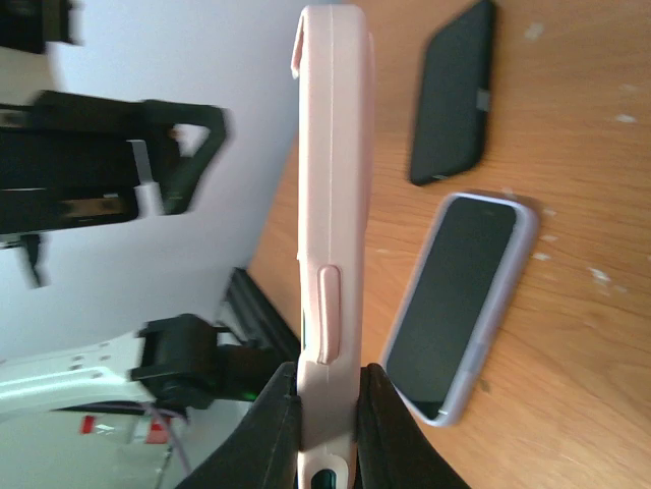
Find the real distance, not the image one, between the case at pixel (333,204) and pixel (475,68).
28.8 cm
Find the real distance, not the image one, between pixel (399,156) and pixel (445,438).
24.4 cm
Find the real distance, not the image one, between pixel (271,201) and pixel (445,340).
54.5 cm
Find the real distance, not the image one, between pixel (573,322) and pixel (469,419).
8.7 cm
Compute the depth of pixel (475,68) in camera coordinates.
It's roughly 30.2 cm from the lens.
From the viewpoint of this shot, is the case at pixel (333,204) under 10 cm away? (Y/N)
Y
